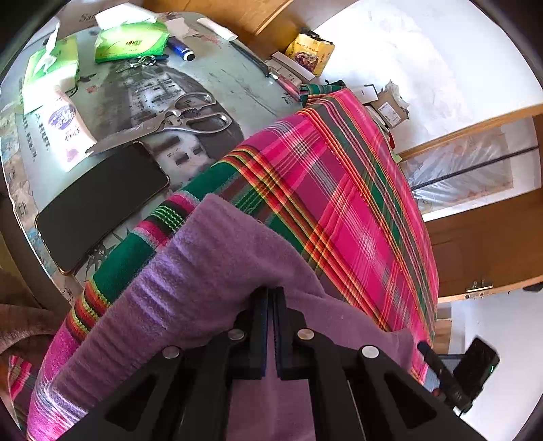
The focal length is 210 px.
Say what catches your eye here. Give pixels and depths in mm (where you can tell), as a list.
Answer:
- purple fleece cloth (203, 271): 80 mm
- lighter (181, 47)
- yellow packet (311, 52)
- black phone (101, 203): 164 mm
- table (221, 68): 314 mm

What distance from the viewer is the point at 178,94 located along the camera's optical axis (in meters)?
0.248

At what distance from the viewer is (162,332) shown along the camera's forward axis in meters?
0.069

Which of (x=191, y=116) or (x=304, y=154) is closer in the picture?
(x=304, y=154)

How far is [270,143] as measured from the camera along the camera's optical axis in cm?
16.7

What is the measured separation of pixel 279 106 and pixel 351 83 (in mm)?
931

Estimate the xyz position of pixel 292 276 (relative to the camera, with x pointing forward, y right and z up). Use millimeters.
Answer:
(120, 14, -23)

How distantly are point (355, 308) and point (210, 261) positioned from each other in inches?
5.21

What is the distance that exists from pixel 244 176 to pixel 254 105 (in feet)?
0.961

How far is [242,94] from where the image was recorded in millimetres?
330

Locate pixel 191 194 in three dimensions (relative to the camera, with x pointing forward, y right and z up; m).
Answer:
(0.118, -0.047, 0.027)

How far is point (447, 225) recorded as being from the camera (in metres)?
1.318

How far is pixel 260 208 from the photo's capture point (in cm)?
14.6

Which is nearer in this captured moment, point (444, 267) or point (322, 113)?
point (322, 113)

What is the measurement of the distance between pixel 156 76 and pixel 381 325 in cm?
50.8

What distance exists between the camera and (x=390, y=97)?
0.782 meters

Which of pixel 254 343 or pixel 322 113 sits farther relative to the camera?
pixel 322 113

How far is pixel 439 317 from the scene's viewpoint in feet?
3.424
